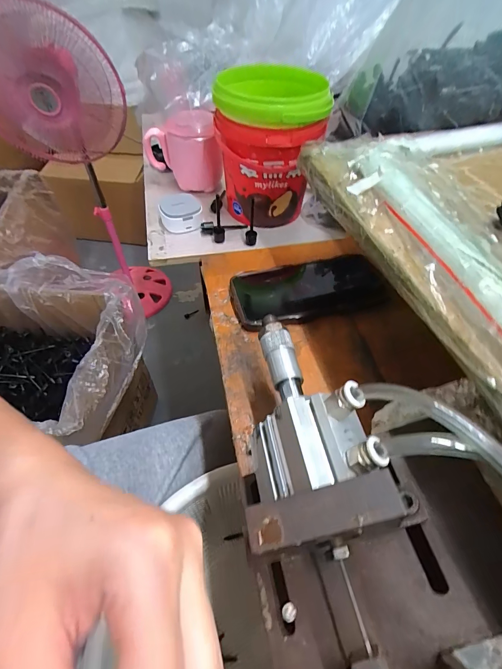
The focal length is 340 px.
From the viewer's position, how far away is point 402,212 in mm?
229

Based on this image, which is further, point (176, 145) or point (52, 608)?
point (176, 145)

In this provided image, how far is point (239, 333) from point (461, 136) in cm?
26.6

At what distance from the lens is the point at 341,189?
0.874 ft

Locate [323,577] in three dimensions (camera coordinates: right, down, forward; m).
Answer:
(0.042, 0.139, 0.194)

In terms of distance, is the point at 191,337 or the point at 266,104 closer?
the point at 266,104

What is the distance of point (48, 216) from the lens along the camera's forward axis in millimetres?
1144

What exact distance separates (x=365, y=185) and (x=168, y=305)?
115.6 centimetres

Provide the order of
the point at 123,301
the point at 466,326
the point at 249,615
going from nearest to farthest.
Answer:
the point at 466,326
the point at 249,615
the point at 123,301

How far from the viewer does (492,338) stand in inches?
6.45

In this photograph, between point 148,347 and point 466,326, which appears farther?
point 148,347

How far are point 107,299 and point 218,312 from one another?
0.47m

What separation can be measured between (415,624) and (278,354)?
16.4 cm

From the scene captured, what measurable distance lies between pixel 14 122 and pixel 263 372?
3.306 feet

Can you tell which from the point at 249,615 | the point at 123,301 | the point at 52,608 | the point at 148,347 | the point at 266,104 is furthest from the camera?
the point at 148,347

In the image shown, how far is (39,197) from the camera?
1.09m

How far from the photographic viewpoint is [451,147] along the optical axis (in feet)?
0.97

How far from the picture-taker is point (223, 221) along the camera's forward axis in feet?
1.52

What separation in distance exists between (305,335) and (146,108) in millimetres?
649

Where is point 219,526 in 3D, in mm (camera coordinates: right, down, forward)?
(-45, 276, 487)

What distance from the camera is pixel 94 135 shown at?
85.0 cm

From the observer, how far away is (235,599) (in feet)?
1.49

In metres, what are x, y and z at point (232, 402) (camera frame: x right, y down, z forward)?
(-0.017, 0.060, 0.299)
